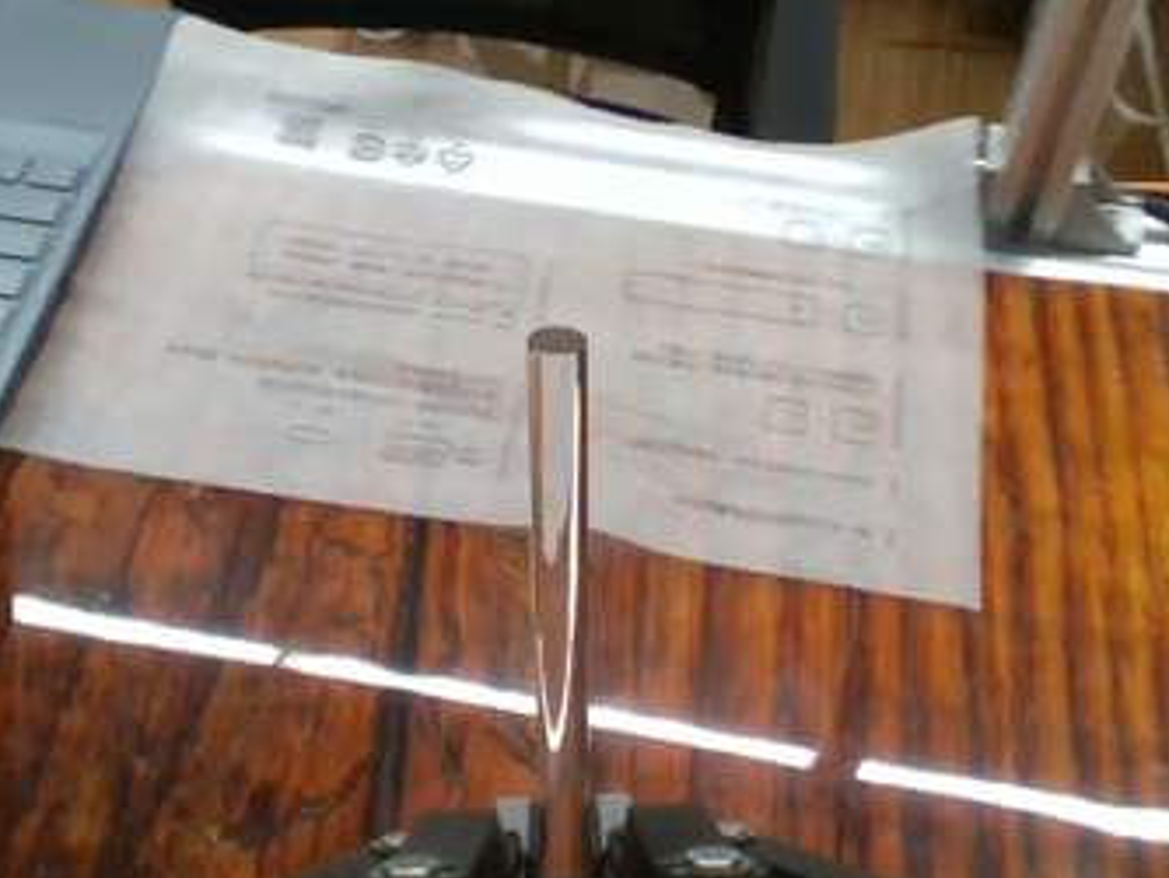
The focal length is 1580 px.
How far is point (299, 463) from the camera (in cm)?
55.5
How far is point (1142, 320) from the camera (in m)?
0.613
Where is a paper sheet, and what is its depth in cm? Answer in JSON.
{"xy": [383, 211], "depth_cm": 63.4}
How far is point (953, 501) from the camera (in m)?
0.555
